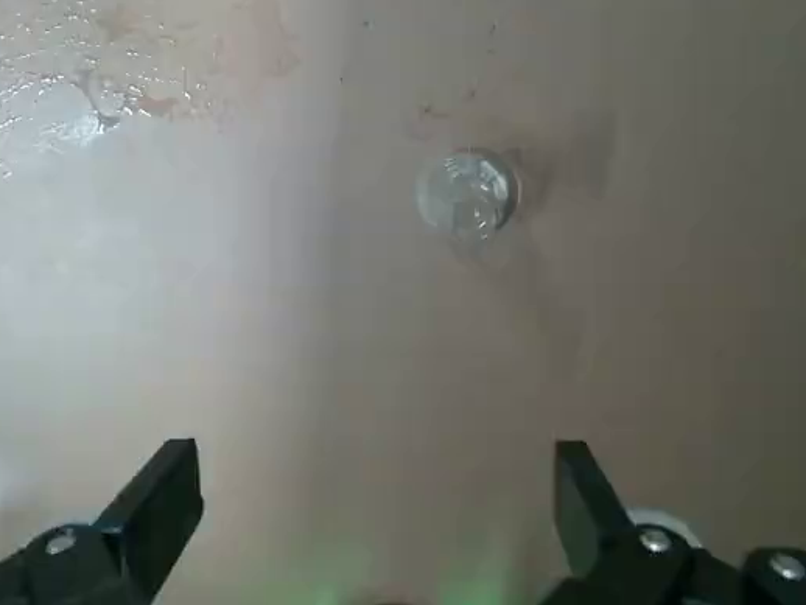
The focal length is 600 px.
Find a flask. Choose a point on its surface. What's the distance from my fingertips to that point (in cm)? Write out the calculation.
Where the fingertips would meet: pixel (381, 446), depth ≈ 15.6 cm
Flask: pixel (466, 195), depth ≈ 58.8 cm
Ahead = object depth − fingertip depth = 58.8 − 15.6 = 43.2 cm
Right of the fingertips ≈ 5.9 cm
Down from the fingertips ≈ -9.4 cm
Distance = √(ahead² + right² + down²) = √(43.2² + 5.9² + (-9.4)²) = 44.6 cm
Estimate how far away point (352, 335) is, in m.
0.622
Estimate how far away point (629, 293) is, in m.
0.604
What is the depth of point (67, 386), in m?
0.644
